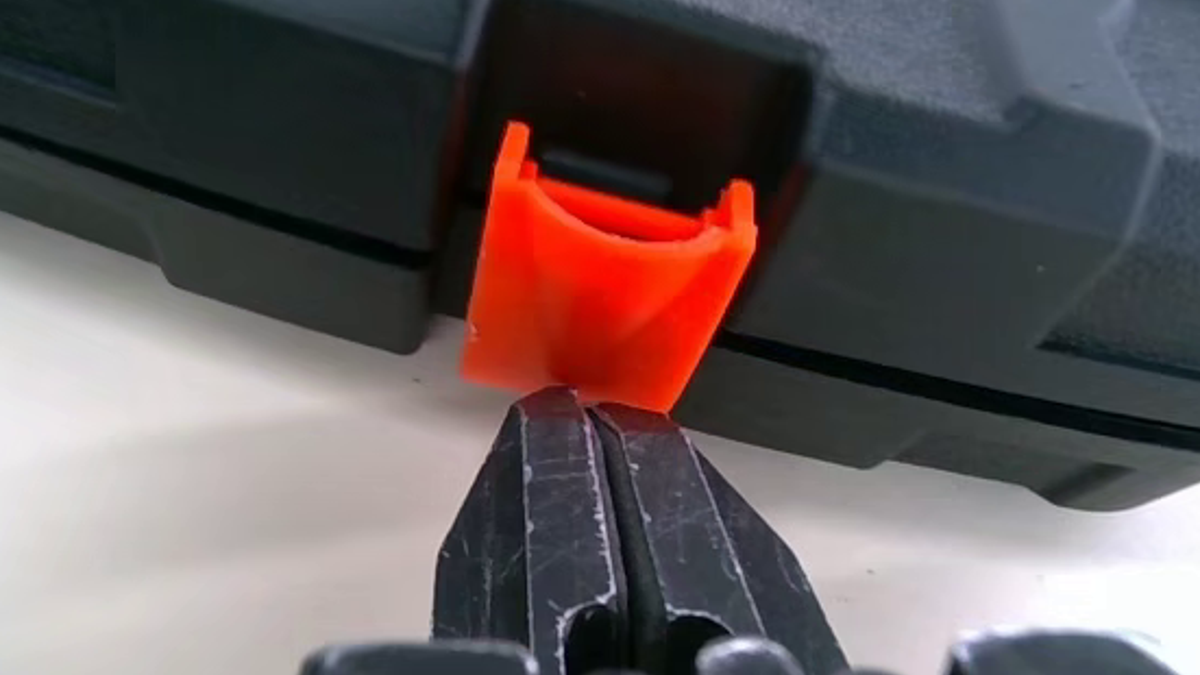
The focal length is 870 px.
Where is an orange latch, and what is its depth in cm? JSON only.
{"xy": [604, 292], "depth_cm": 8.3}
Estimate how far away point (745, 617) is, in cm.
6.2
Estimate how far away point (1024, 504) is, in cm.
13.6
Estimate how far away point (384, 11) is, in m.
0.08
